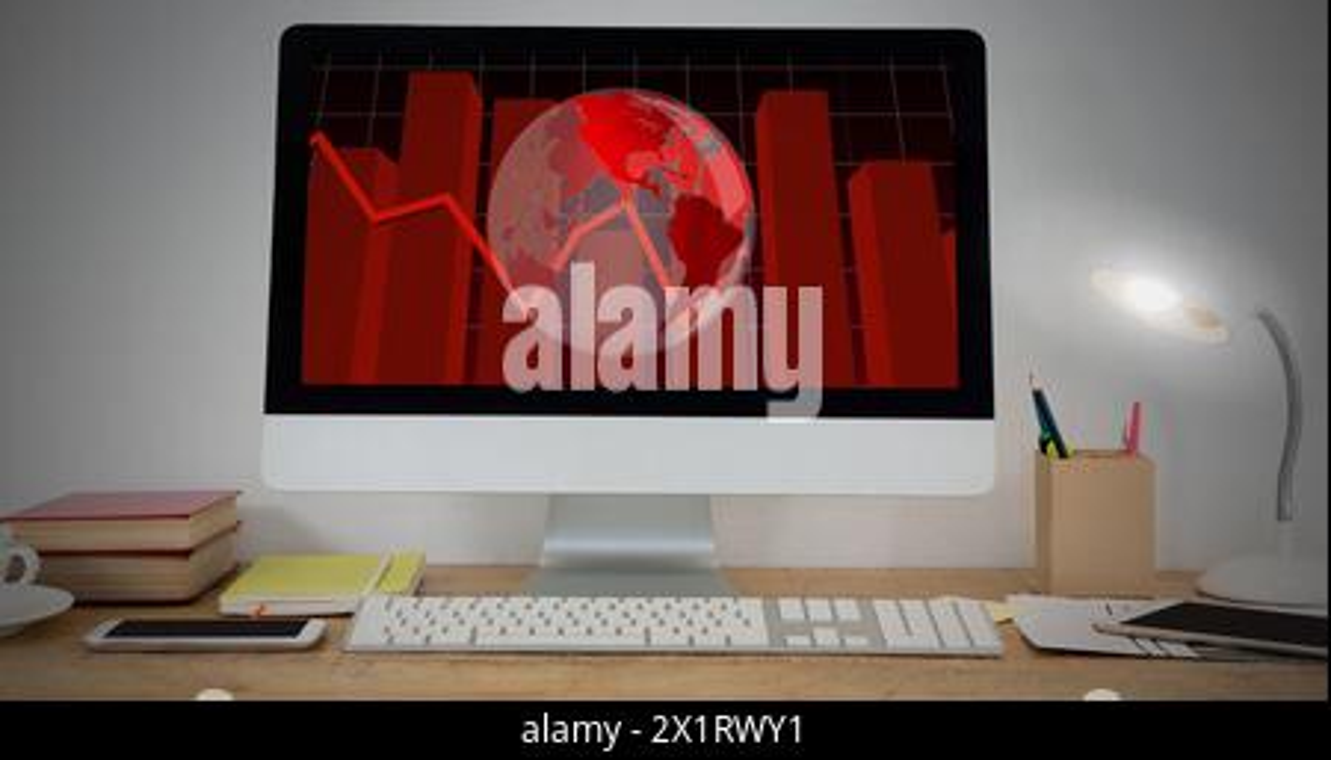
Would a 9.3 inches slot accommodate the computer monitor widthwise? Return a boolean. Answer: false
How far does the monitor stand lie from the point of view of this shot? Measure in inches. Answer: 44.2 inches
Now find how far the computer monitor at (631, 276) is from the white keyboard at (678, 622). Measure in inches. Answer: 10.2 inches
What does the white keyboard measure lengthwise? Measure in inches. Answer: 16.9 inches
